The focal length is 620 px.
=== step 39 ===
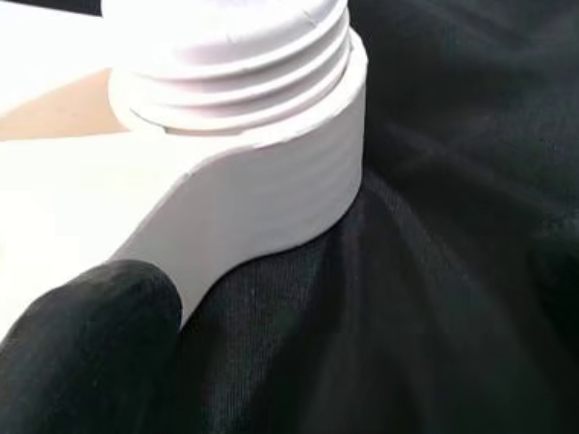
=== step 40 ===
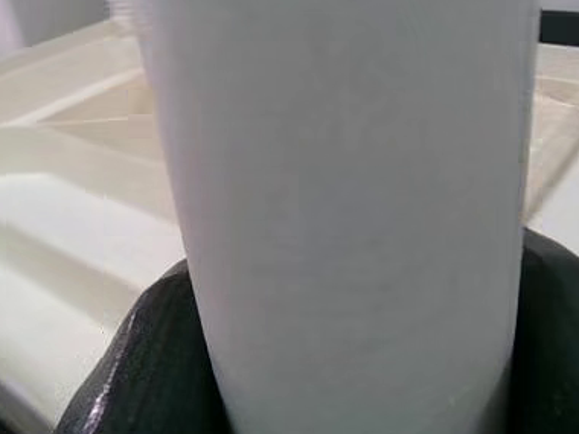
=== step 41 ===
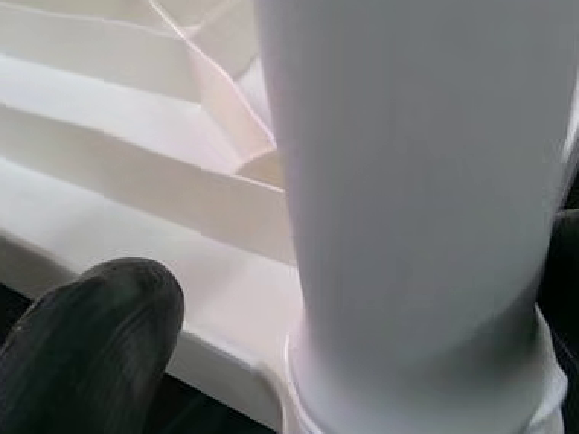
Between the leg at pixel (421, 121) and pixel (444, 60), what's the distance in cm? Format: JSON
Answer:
{"answer_cm": 0.7}
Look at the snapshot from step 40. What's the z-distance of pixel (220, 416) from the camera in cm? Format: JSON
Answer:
{"answer_cm": 6.7}
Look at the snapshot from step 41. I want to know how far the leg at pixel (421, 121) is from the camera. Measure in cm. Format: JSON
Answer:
{"answer_cm": 6.4}
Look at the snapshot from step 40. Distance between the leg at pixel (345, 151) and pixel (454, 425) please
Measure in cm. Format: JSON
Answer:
{"answer_cm": 3.2}
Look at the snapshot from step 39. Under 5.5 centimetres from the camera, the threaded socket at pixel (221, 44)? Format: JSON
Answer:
{"answer": false}
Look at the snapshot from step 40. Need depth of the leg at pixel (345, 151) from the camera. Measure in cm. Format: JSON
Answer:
{"answer_cm": 5.2}
